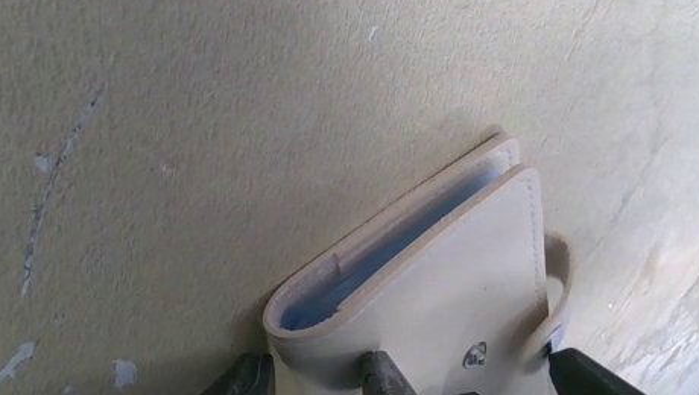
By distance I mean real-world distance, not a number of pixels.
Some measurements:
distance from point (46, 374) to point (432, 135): 0.09 m
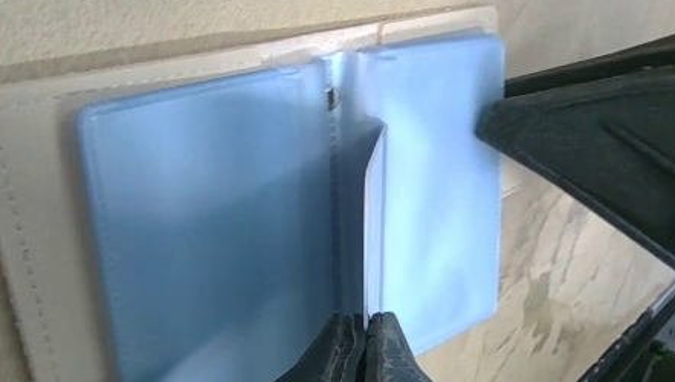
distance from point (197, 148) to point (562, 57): 0.17 m
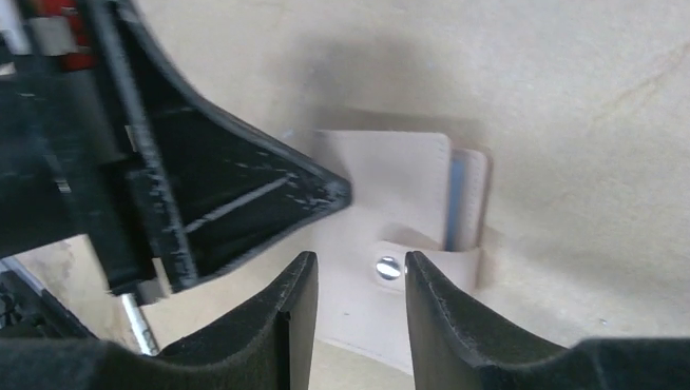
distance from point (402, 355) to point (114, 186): 0.15 m
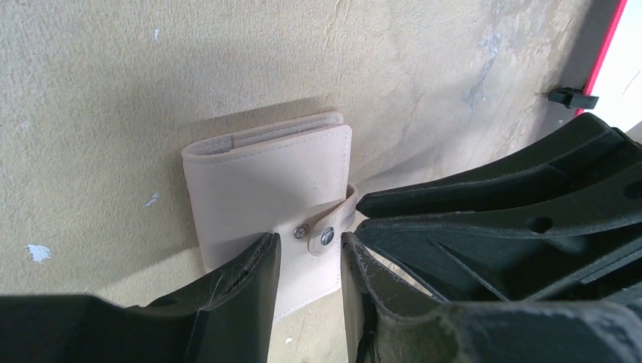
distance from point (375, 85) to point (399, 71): 0.02 m
